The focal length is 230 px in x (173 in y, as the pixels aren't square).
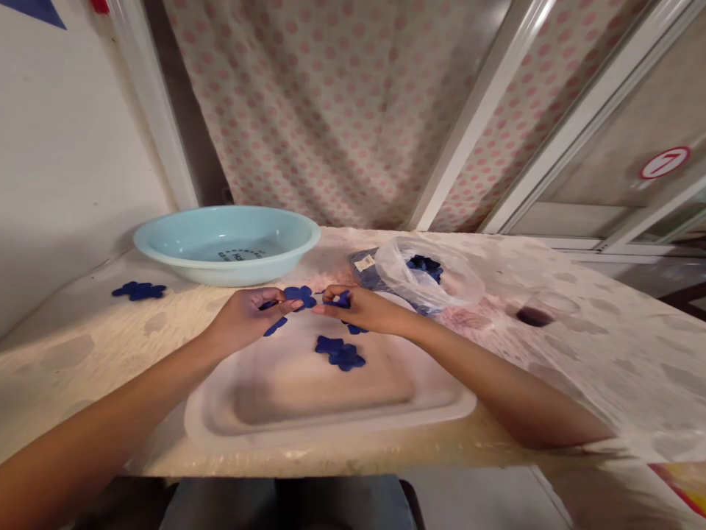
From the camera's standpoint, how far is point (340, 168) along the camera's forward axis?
2.507 ft

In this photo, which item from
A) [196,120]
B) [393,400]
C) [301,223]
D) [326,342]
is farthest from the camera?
[196,120]

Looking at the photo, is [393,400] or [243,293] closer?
[243,293]

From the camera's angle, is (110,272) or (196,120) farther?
(196,120)

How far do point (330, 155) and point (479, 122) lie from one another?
1.282 ft

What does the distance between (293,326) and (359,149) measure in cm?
71.1

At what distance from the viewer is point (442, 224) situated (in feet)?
3.376

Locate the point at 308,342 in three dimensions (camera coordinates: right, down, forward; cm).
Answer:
(-6.9, 15.6, 34.0)

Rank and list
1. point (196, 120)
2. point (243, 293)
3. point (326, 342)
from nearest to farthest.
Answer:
1. point (243, 293)
2. point (326, 342)
3. point (196, 120)

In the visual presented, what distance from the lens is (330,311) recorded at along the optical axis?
272 mm

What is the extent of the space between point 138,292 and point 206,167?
599mm

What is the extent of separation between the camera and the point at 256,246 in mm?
572

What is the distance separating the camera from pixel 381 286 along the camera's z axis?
42.9cm

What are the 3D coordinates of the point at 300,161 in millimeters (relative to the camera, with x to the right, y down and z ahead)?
(-169, -435, 713)

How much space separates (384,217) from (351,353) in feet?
2.454

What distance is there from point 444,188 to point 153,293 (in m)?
0.835

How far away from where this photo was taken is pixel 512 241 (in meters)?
0.867

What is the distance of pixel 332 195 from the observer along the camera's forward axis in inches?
32.93

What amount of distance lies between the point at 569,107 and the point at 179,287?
1130 mm

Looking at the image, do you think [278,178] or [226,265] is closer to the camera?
[226,265]

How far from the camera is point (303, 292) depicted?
0.275 meters

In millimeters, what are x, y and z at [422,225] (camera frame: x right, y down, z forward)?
(230, -178, 847)

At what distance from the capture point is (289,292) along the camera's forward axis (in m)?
0.260
